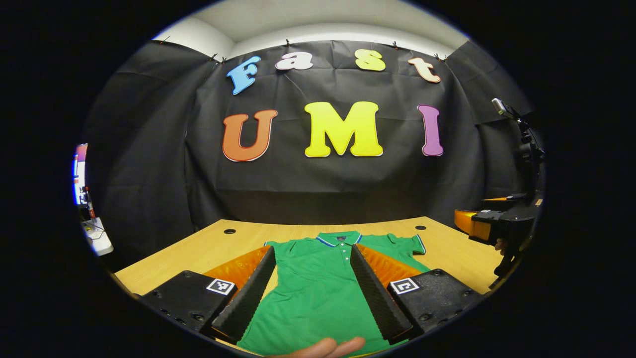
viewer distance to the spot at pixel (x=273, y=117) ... 69.9 centimeters
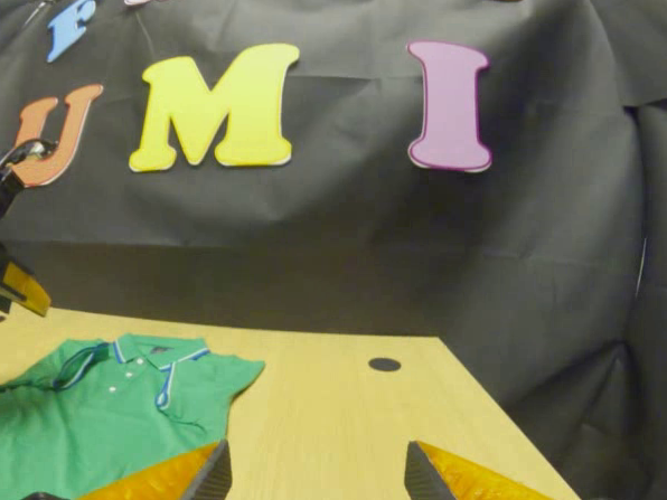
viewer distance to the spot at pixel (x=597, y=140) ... 57.5 centimeters
